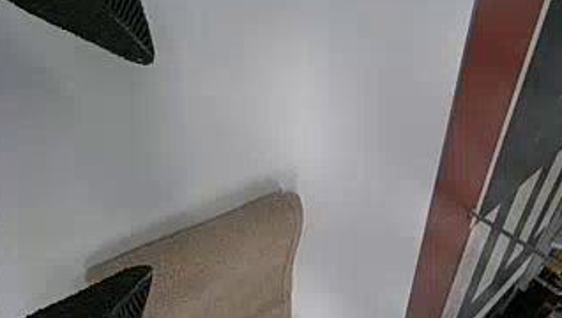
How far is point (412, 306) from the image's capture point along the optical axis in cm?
357.5

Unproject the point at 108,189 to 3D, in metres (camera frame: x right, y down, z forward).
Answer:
(-0.108, 0.020, 0.249)

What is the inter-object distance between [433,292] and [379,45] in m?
4.037

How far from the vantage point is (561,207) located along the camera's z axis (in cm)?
601.7

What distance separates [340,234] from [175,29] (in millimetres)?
309

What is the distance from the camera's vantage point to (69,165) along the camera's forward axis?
0.228 m

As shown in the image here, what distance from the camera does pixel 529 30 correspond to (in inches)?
97.11

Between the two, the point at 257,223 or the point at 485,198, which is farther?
the point at 485,198

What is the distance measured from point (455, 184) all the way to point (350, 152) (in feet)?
9.150

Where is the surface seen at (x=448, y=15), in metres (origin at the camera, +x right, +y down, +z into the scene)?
(0.171, -0.148, 0.381)

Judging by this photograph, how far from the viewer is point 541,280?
25.221ft

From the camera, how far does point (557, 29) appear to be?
108.51 inches

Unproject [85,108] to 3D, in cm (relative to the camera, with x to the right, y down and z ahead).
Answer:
(-10.7, -2.8, 21.9)

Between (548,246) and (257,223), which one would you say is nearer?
(257,223)

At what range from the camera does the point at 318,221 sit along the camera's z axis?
0.412 m

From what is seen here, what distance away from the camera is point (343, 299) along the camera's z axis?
54.3 cm

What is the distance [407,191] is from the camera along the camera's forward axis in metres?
0.509

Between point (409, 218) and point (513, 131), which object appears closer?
point (409, 218)

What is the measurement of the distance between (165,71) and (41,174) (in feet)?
0.293

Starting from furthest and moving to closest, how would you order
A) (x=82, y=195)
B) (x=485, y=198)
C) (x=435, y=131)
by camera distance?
(x=485, y=198) → (x=435, y=131) → (x=82, y=195)

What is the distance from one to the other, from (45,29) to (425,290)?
12.954 ft

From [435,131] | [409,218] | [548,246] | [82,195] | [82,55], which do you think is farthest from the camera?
[548,246]

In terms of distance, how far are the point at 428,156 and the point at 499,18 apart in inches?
84.52
